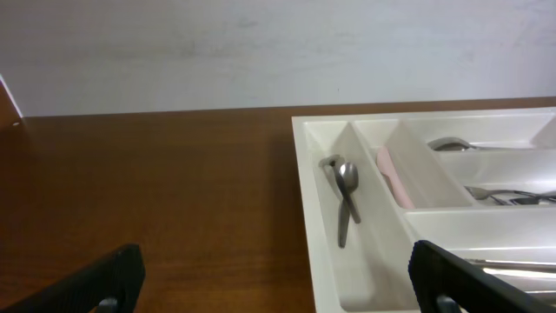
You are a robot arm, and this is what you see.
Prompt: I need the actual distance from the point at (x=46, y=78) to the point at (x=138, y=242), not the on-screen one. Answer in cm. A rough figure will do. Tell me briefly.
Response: They're about 50 centimetres apart.

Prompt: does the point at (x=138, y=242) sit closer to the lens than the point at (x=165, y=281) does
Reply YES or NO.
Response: NO

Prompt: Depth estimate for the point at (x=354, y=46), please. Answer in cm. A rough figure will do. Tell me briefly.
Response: About 56 centimetres from the camera.

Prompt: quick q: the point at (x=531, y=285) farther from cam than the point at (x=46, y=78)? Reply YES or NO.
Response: NO

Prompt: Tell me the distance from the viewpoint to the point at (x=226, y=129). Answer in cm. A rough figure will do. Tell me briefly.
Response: I'd say 54 centimetres.

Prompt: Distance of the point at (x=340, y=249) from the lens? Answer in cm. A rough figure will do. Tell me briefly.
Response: 30 centimetres, roughly.

